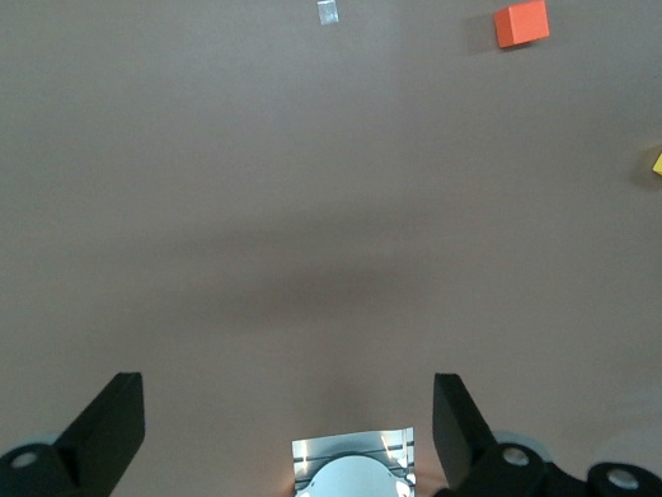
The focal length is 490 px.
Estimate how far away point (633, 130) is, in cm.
72.3
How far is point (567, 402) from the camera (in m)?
0.804
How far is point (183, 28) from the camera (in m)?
0.646
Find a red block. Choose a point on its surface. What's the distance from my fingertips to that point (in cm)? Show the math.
Where the fingertips would meet: at (290, 383), depth ≈ 16.4 cm
Red block: at (522, 23), depth ≈ 63.3 cm
Ahead = object depth - fingertip depth = 63.3 - 16.4 = 46.9 cm
Right of the fingertips ≈ 27.0 cm
Down from the fingertips ≈ -28.7 cm
Total distance = √(ahead² + right² + down²) = √(46.9² + 27.0² + (-28.7)²) = 61.3 cm
